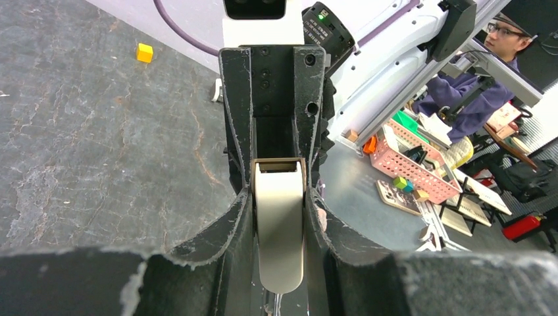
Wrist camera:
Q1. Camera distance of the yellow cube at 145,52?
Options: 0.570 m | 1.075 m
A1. 0.570 m

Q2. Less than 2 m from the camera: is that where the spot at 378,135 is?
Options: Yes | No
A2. Yes

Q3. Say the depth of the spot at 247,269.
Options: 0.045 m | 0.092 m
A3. 0.092 m

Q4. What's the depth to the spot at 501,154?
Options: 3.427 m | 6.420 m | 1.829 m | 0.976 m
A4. 3.427 m

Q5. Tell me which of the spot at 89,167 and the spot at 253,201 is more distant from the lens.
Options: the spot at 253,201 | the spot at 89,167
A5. the spot at 89,167

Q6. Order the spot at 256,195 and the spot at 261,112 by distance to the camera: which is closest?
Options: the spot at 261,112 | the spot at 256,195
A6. the spot at 256,195

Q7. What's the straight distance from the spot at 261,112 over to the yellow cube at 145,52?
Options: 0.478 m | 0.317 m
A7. 0.478 m

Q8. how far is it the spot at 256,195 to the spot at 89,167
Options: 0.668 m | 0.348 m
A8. 0.348 m

